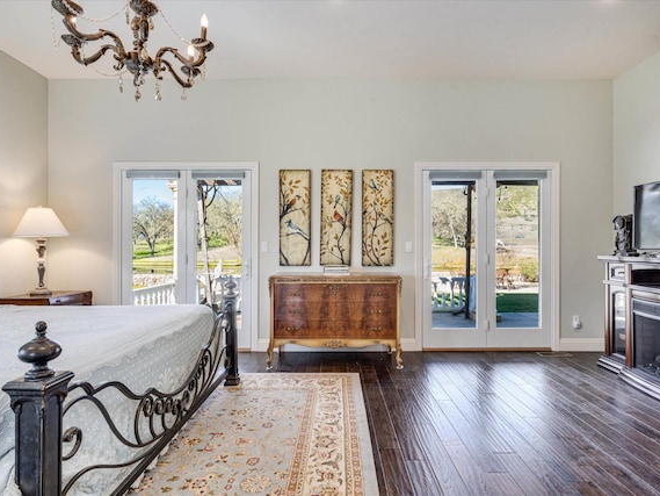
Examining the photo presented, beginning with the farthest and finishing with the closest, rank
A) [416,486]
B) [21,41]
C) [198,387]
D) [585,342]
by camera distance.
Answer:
[585,342], [21,41], [198,387], [416,486]

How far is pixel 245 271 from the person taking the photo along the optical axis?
4.32 meters

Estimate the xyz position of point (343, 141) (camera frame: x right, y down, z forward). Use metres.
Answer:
(0.16, -1.23, 4.27)

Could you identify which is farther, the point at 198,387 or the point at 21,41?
the point at 21,41

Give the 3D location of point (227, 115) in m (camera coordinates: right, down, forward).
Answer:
(-1.18, -1.53, 4.31)

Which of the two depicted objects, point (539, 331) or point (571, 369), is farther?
point (539, 331)

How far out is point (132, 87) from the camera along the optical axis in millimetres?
4330

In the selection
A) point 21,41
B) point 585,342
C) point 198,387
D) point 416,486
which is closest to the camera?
point 416,486

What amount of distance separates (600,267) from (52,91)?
6.63 metres

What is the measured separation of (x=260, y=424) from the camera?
2520 mm

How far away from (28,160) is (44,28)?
1.44 metres

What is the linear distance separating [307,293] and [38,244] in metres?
2.90

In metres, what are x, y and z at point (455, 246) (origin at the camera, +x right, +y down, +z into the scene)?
(1.47, -0.01, 4.29)

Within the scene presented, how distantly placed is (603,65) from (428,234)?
2.55m

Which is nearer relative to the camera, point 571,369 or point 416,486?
point 416,486

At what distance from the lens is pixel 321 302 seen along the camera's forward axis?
3798 millimetres

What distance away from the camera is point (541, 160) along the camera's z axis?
4223 mm

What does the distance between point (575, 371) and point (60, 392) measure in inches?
162

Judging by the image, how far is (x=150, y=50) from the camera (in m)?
3.76

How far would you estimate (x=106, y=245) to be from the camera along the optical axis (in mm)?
4345

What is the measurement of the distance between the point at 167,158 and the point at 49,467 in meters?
3.76

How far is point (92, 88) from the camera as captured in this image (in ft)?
14.2

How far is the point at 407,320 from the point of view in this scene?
427cm
